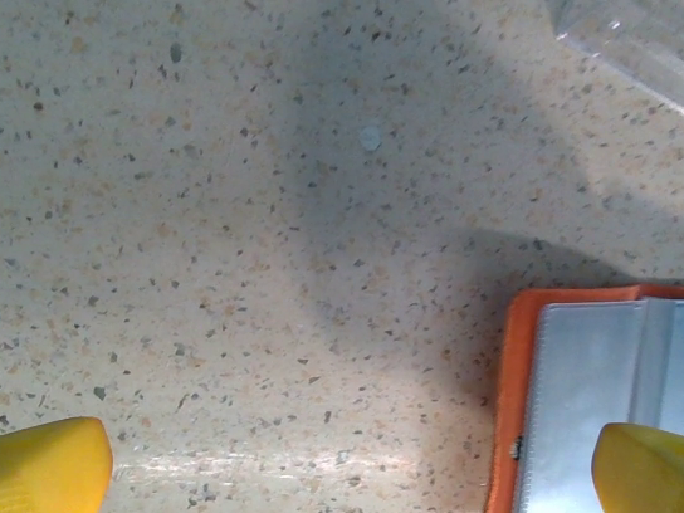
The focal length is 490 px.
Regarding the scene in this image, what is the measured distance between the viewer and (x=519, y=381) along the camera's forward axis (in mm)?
149

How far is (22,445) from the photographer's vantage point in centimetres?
7.7

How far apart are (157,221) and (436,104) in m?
0.097

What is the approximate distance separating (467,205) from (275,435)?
0.102 metres

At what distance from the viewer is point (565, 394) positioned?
0.507 ft

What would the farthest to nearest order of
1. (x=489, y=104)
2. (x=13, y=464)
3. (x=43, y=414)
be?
1. (x=489, y=104)
2. (x=43, y=414)
3. (x=13, y=464)

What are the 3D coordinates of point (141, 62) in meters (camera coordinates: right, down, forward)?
(-0.059, -0.057, 0.143)

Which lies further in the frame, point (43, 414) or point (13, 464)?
point (43, 414)

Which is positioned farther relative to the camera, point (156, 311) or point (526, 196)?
point (526, 196)

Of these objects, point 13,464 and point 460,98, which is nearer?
point 13,464

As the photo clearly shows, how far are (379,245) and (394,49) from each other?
6.4cm

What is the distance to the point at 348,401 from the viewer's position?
6.61 inches

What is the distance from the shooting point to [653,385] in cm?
18.0

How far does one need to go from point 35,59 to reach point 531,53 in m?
0.155

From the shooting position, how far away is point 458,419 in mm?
178

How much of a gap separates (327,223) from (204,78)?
57 mm

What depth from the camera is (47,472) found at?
0.075 meters

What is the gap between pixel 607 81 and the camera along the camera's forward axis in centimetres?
17.7

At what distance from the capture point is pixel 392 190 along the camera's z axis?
0.537 feet

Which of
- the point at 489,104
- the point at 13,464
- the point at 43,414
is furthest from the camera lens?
the point at 489,104

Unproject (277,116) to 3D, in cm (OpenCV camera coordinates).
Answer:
(-2.0, -4.4, 15.3)

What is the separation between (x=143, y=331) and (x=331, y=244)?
6.5cm

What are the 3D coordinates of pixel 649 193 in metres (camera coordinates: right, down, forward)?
(0.117, -0.024, 0.186)
